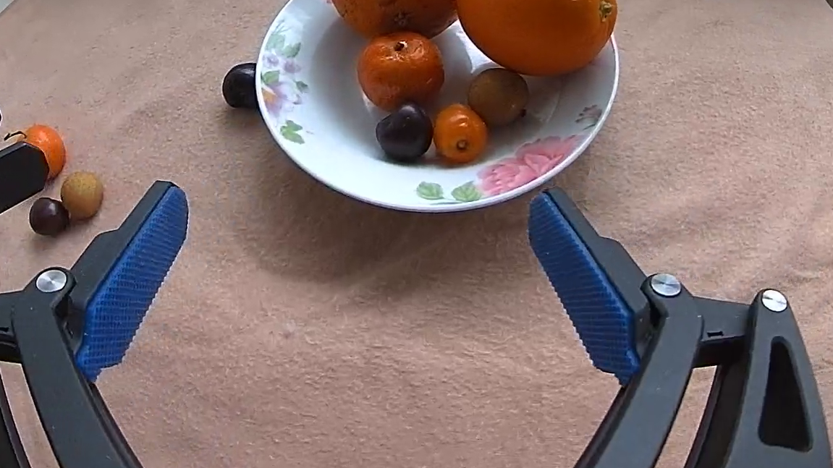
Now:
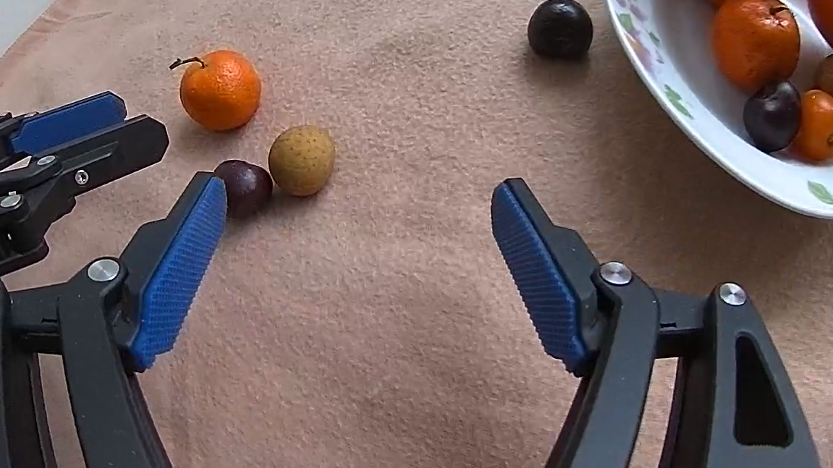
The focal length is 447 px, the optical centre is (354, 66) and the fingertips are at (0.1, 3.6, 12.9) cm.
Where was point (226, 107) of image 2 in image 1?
[44, 163]
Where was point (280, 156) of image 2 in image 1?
[65, 192]
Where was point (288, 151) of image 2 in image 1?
[68, 188]
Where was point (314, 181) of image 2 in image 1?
[85, 206]
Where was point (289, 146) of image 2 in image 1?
[68, 184]
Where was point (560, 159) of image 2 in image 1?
[238, 181]
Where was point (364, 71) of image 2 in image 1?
[125, 131]
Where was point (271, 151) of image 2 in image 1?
[61, 190]
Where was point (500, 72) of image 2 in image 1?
[207, 123]
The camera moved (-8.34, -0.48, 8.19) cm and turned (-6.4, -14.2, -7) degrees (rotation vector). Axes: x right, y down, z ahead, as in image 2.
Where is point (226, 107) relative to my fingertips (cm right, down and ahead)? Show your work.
In image 1: (44, 163)
Lens distortion: too large to triangulate
Depth ≈ 18.6 cm
Right of the camera ≈ -5.5 cm
Down from the camera ≈ 1.8 cm
From the fingertips = (right, down, depth) − fingertips = (-5.5, 1.8, 18.6) − (0.1, 3.6, 12.9) = (-5.6, -1.8, 5.7) cm
Between the fingers? no
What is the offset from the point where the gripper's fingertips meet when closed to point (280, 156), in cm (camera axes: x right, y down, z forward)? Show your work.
In image 1: (65, 192)
Lens distortion: too large to triangulate
Depth ≈ 15.8 cm
Right of the camera = (x − centre x) × depth ÷ focal length = (280 − 354) × 15.8 ÷ 447 = -2.6 cm
Down from the camera = (y − centre y) × depth ÷ focal length = (156 − 66) × 15.8 ÷ 447 = 3.2 cm
From the fingertips = (right, down, depth) − fingertips = (-2.6, 3.2, 15.8) − (0.1, 3.6, 12.9) = (-2.7, -0.4, 2.9) cm
Between the fingers? no
